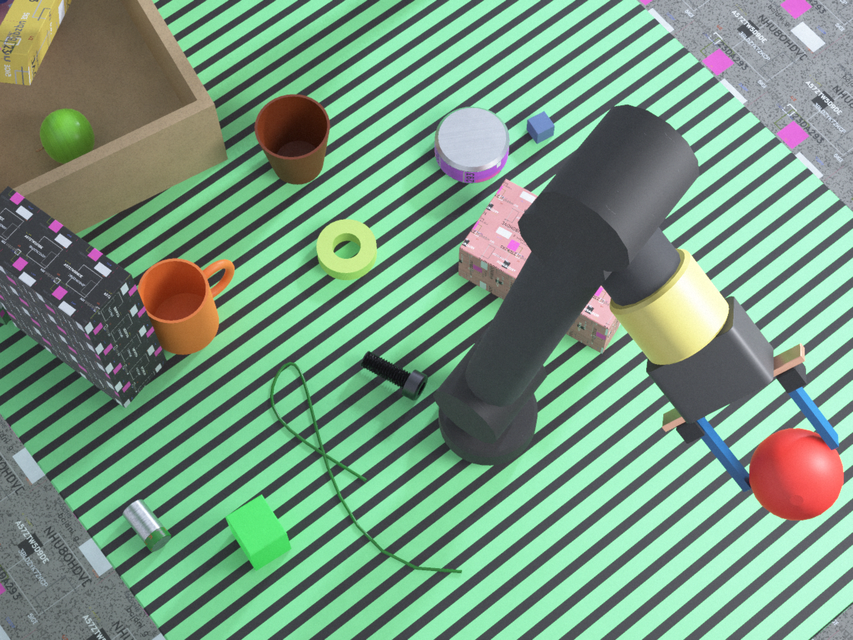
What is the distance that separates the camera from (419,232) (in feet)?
5.89

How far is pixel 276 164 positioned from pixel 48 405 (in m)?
0.36

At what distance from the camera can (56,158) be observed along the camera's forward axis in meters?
1.79

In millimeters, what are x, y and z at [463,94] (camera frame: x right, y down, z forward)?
(43, -264, 1866)

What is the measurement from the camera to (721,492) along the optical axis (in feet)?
5.47

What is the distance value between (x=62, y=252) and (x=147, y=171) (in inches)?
9.87

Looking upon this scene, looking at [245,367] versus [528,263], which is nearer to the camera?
[528,263]

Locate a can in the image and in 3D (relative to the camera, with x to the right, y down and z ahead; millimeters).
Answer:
[471, 144], at (51, -198, 1799)

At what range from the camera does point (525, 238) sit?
1207mm

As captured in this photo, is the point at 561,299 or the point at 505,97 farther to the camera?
the point at 505,97

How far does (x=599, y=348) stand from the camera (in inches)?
67.90

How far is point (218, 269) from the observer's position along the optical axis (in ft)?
5.57

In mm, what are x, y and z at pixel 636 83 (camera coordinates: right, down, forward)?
(247, -278, 1871)

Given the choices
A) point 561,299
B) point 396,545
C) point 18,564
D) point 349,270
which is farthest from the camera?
point 18,564

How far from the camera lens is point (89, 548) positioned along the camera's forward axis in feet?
8.39

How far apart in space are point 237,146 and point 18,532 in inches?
39.70

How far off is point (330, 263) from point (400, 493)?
0.27m

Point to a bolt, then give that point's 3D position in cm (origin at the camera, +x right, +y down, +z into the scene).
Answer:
(396,375), at (-3.2, 6.0, 170.2)

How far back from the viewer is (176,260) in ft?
5.53
